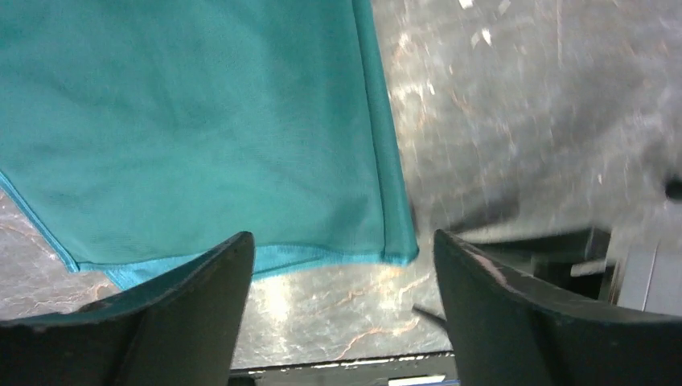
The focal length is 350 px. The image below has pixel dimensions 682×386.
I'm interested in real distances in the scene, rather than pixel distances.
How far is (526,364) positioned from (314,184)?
19.3 centimetres

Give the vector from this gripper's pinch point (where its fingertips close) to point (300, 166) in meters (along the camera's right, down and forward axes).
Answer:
(-0.030, -0.038, 0.091)

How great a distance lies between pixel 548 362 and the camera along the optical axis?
0.209 feet

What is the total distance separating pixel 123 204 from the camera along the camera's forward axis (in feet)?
0.80

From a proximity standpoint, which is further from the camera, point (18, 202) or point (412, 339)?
point (412, 339)

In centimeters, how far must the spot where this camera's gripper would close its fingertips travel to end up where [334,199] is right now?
11.0

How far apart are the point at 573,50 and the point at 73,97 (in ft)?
0.99

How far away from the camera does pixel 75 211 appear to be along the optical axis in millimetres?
245

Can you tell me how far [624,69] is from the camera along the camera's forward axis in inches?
8.77

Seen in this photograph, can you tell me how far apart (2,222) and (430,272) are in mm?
331

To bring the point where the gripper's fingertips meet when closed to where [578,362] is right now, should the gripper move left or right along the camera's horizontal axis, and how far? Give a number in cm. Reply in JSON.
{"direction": "right", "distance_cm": 4.0}

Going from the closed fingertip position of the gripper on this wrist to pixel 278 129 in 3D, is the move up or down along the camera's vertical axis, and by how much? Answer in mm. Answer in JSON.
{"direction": "up", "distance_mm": 60}

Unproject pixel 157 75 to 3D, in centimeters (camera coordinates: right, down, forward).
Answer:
(-10.9, -6.8, 19.8)

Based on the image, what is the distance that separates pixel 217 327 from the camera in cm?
10.4

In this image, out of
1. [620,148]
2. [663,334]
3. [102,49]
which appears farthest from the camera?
[620,148]

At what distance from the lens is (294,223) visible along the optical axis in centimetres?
26.8

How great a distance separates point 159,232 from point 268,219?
0.08m

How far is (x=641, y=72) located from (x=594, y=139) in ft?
0.16

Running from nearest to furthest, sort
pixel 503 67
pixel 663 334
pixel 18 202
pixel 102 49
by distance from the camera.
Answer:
1. pixel 663 334
2. pixel 102 49
3. pixel 503 67
4. pixel 18 202

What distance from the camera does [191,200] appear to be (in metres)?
0.25

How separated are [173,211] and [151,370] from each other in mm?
203

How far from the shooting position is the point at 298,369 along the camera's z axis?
1.267 feet

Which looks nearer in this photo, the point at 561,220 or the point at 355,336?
the point at 561,220

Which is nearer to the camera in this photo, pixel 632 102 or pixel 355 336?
pixel 632 102

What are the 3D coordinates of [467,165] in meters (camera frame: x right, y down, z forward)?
(0.088, -0.021, 0.253)

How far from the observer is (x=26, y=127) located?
208 mm

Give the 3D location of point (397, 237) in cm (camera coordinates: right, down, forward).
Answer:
(4.2, 3.5, 28.4)
